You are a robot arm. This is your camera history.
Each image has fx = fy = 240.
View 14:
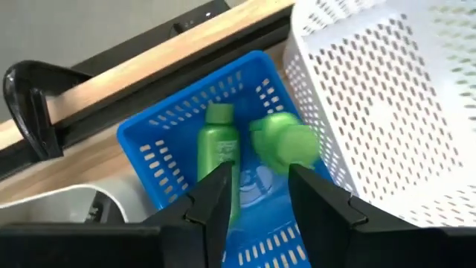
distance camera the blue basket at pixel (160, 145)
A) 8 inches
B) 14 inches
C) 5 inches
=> A)
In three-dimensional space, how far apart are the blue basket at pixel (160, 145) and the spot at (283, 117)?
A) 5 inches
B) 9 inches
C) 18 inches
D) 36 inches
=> A)
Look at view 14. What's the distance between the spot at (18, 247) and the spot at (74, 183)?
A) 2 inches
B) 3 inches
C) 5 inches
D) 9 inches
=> D)
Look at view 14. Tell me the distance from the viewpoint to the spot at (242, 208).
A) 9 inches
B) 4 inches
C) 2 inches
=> A)
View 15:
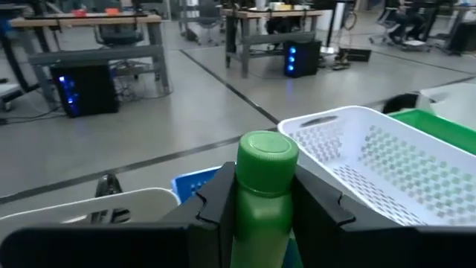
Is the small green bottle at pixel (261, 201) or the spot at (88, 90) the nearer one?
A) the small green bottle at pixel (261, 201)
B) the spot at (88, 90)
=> A)
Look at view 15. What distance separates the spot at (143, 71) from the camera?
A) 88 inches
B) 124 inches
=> B)
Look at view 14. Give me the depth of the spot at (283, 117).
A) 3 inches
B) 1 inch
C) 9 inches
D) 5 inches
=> D)
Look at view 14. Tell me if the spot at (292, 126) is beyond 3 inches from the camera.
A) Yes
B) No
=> A)
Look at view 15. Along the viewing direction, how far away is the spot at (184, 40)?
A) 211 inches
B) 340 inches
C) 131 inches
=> A)
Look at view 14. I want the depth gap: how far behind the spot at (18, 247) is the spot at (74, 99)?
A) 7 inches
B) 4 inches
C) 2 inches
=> A)
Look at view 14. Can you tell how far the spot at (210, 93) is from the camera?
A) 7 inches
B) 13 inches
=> A)
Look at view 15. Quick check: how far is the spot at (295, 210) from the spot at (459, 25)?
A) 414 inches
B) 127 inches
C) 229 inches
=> C)
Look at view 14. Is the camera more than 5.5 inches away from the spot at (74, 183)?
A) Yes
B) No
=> A)
